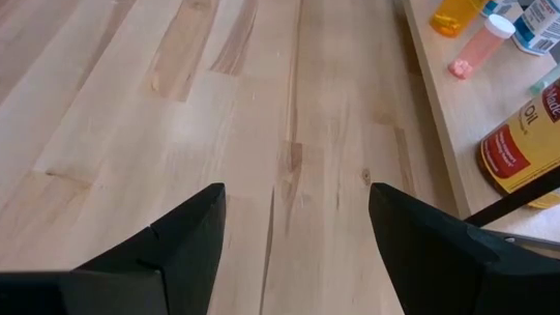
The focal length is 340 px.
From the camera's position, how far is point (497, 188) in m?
0.273

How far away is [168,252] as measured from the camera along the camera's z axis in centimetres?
6.4

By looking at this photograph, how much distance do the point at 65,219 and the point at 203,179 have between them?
9.6 centimetres

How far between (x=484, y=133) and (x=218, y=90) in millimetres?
251

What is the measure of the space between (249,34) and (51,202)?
0.256 m

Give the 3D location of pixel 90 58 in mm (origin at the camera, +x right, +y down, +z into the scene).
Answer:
(-174, -91, 302)

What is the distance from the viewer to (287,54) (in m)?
0.374

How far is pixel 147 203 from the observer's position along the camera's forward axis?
0.801ft

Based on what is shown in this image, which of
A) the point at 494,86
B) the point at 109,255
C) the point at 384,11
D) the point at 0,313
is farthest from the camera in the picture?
the point at 384,11

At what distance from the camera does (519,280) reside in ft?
0.181

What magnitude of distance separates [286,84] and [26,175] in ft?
0.767

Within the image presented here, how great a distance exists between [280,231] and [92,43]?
0.249m

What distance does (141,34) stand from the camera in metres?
0.334

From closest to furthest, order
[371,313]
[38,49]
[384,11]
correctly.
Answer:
1. [371,313]
2. [38,49]
3. [384,11]

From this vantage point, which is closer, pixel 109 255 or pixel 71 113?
pixel 109 255

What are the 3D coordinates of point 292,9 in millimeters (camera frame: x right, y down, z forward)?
(16, -189, 424)

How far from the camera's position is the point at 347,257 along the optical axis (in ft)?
0.857

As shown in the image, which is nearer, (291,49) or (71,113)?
(71,113)

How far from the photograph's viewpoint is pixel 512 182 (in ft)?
0.858

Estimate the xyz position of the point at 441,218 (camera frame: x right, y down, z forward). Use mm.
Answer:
(39, 14, 82)

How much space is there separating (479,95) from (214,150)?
270 millimetres

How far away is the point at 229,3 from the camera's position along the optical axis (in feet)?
1.310

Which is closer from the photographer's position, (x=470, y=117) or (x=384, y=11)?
(x=470, y=117)
